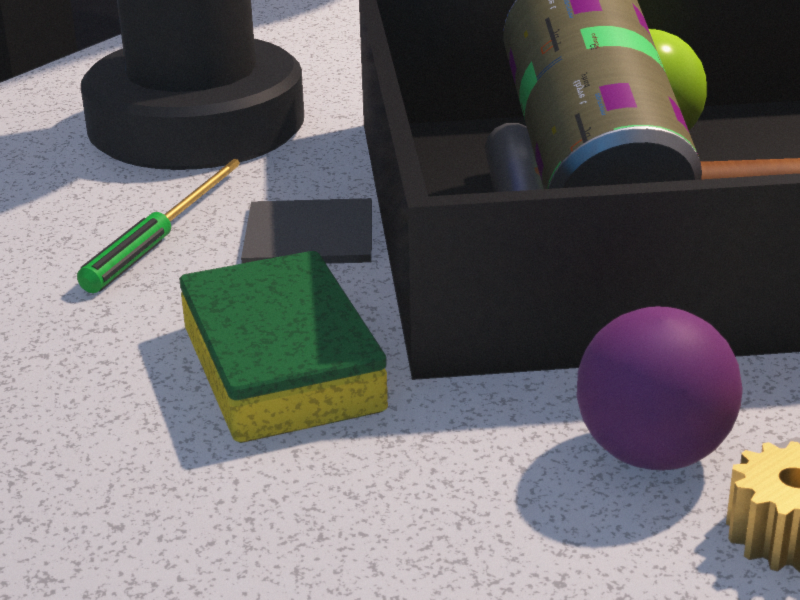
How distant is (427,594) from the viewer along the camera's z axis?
17.12 inches

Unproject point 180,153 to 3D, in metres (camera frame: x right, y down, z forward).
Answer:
(-0.113, -0.075, 0.712)

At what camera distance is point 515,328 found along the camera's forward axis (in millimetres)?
535

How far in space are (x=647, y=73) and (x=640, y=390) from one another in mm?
187

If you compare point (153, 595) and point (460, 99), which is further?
point (460, 99)

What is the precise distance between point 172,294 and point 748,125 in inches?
13.12

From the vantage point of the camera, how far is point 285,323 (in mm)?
532

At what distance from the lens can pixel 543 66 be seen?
60.7 centimetres

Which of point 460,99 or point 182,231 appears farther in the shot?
point 460,99

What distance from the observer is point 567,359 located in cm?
54.4

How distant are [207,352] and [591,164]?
0.174 m

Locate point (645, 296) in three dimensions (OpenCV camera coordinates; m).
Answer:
(0.095, -0.001, 0.533)

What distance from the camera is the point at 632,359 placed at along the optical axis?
45.9 cm

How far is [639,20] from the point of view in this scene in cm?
62.5

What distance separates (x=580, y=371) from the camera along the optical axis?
47.9 cm

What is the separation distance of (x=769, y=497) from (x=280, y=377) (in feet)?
0.574

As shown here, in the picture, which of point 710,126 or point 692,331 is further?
point 710,126
